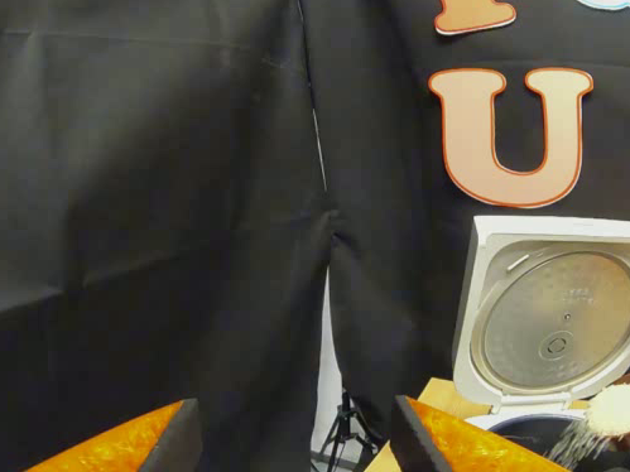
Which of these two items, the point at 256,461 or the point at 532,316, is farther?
the point at 256,461

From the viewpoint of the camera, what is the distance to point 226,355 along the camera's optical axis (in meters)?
0.754

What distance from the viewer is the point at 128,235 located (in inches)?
22.00

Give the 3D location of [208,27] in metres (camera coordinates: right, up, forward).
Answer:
(-0.202, 0.471, 0.678)

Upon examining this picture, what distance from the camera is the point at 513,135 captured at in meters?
0.711

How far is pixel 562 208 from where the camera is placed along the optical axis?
67.4 centimetres

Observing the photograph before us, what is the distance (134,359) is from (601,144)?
0.926 m

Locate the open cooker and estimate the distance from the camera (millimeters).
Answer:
(568,322), 366 millimeters

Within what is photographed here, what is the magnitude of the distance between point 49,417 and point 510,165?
0.956 m

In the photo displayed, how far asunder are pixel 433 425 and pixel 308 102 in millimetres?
948

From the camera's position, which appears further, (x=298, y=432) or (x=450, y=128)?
(x=298, y=432)

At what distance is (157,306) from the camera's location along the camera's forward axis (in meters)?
0.612

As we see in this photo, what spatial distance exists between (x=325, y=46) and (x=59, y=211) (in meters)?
0.792

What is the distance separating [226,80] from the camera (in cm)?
70.7

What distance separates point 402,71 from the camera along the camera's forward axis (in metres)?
0.868

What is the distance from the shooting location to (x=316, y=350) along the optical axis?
106.3cm

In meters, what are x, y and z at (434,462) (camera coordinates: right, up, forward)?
(0.036, -0.074, 0.096)

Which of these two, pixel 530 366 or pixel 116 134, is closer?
pixel 530 366
